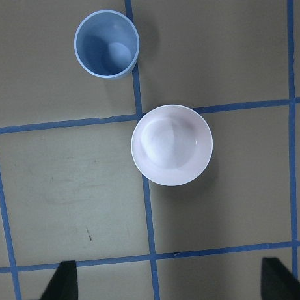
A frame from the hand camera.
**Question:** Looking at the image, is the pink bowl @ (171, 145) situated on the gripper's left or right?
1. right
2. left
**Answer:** 1.

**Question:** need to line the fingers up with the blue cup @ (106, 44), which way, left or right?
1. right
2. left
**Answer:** 2.

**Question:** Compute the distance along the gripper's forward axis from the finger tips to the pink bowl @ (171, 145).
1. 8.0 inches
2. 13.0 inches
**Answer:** 2.

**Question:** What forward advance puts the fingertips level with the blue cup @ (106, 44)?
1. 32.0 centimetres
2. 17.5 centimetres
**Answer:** 1.

